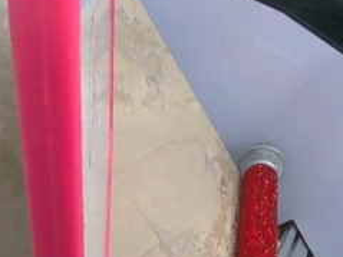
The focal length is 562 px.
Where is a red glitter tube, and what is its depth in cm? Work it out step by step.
Position in the image: (260, 230)
Edges: (236, 228), (278, 229)
Apparent size = √((278 - 236)² + (229 - 228)²) = 42 px
True size ≈ 4.2 cm
Depth = focal length × true size / apparent size = 562 × 4.2 / 42 = 56.2 cm
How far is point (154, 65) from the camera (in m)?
0.602
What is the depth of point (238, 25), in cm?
63.1
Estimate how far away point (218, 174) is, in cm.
61.8
